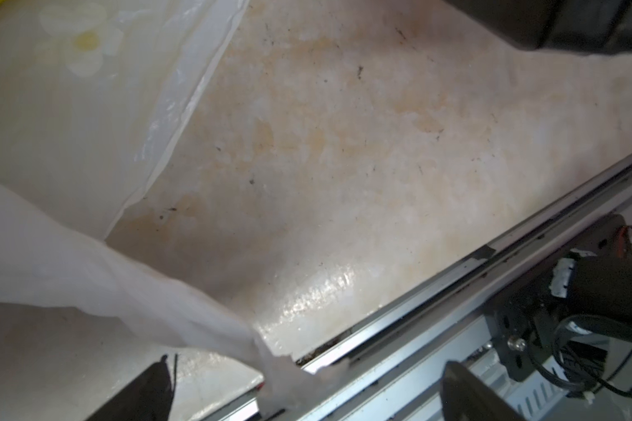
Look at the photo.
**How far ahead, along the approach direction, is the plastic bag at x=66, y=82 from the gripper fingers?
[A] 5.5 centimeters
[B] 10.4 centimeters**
[B]

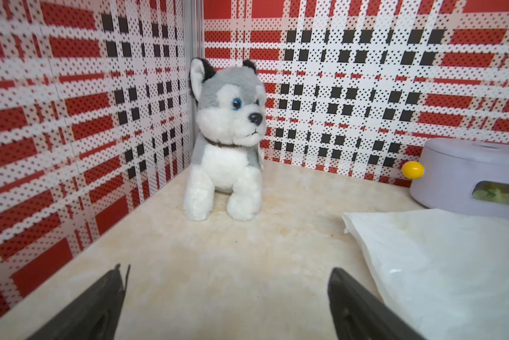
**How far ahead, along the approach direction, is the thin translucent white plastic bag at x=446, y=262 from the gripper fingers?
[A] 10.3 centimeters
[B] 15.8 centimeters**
[A]

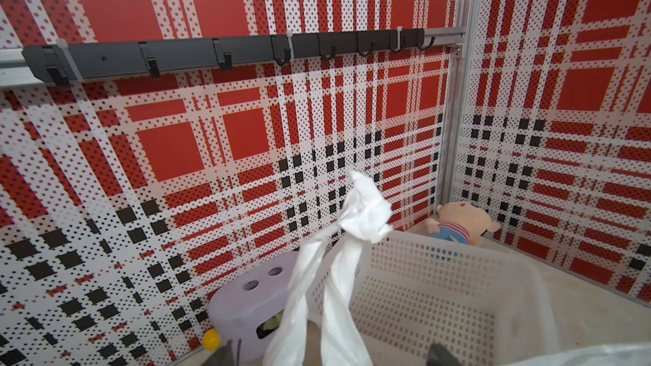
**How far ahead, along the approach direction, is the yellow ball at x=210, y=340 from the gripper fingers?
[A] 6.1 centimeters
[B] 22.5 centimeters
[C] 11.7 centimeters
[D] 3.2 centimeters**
[B]

